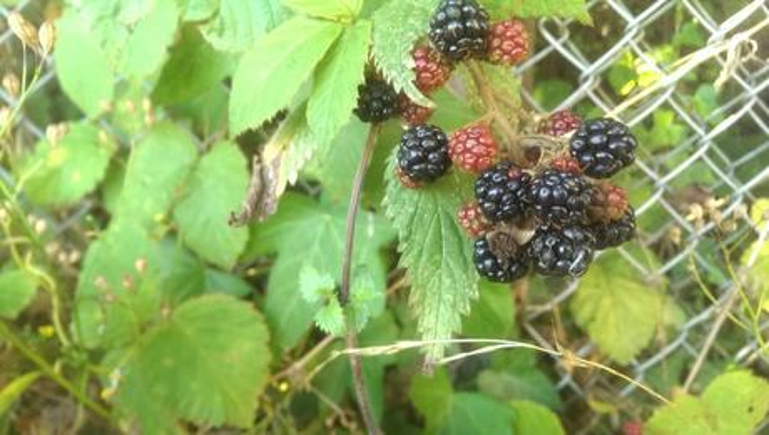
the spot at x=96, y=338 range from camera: 58 cm
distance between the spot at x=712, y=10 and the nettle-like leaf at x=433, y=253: 16 cm
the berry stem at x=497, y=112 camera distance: 44 cm
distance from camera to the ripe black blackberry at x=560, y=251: 40 cm
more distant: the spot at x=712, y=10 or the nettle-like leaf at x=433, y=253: the spot at x=712, y=10
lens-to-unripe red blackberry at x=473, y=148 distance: 41 cm
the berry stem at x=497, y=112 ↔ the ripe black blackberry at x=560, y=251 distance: 6 cm
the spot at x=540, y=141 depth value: 42 cm
